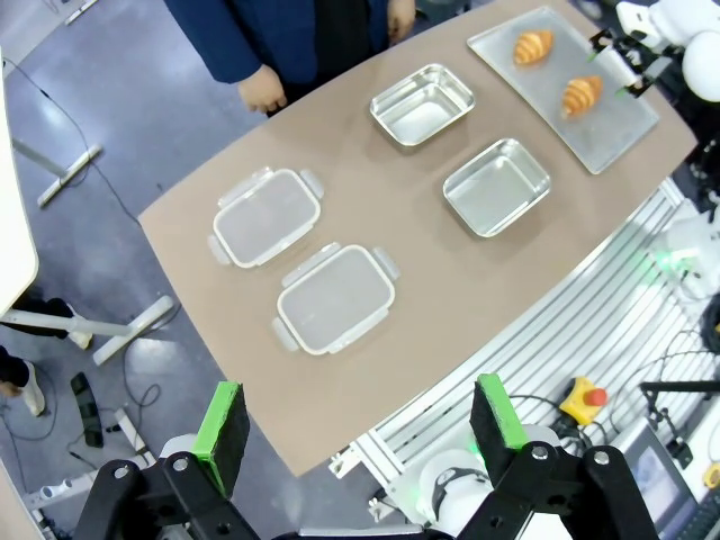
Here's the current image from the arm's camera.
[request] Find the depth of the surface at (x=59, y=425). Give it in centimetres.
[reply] around 156.5 cm
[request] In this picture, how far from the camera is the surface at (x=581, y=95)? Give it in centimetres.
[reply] around 72.2 cm
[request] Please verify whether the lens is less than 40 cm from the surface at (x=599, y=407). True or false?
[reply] false
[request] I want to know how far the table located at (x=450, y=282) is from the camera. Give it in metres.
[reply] around 0.701 m
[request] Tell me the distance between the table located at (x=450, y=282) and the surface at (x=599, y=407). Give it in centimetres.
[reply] around 40.7 cm
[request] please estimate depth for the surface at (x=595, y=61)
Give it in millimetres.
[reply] around 783 mm
